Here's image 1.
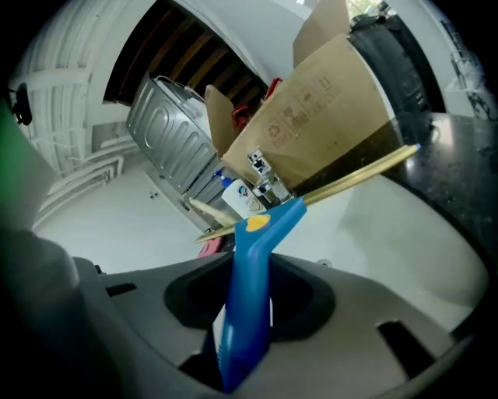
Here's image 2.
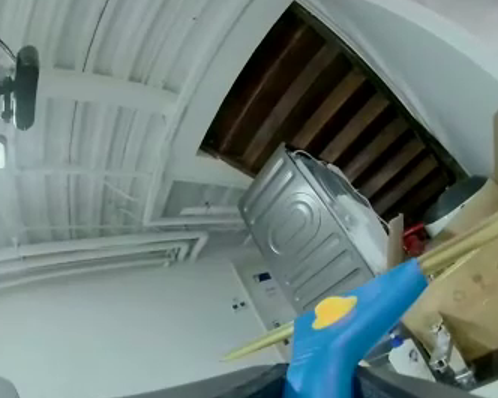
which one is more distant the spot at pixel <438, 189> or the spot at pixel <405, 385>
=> The spot at pixel <438, 189>.
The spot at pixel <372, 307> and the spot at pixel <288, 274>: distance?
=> 1.022m.
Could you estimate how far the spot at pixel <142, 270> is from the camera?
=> 2.334m.
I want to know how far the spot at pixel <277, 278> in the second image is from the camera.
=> 1.109m.
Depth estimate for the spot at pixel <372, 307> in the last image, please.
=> 0.088m.
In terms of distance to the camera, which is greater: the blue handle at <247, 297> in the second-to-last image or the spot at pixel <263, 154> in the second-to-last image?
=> The spot at pixel <263, 154> in the second-to-last image.
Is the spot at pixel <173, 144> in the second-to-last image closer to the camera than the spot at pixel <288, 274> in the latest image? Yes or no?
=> Yes.
